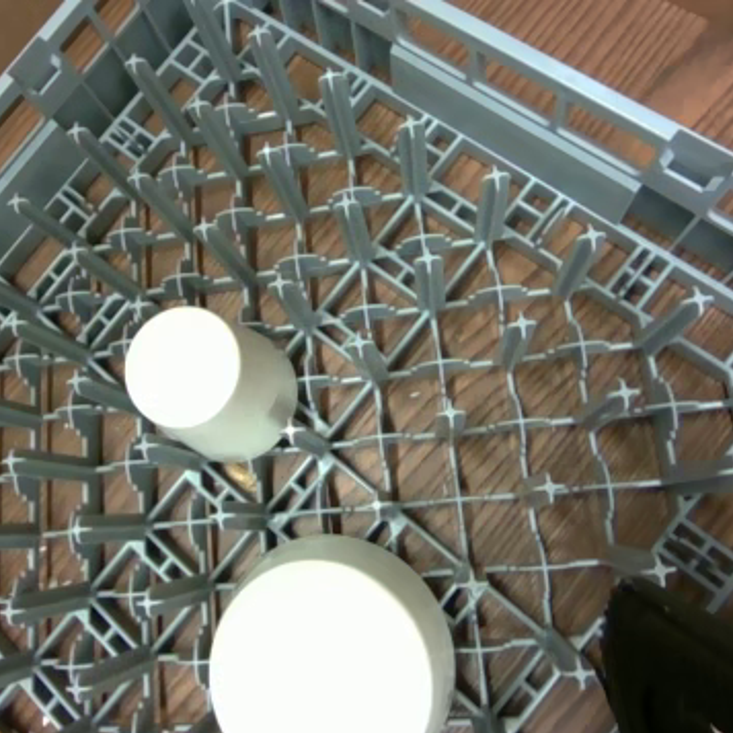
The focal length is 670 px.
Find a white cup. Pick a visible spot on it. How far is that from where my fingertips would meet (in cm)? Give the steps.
Where the fingertips would meet: pixel (281, 611), depth ≈ 9.5 cm
White cup: pixel (210, 372), depth ≈ 30.4 cm
Forward = object depth - fingertip depth = 30.4 - 9.5 = 20.9 cm
Right of the fingertips ≈ -3.3 cm
Down from the fingertips ≈ -3.2 cm
Distance = sqrt(forward^2 + right^2 + down^2) = sqrt(20.9^2 + (-3.3)^2 + (-3.2)^2) = 21.4 cm
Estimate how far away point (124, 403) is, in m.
0.382
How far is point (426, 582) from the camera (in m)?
0.360
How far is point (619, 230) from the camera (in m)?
0.372
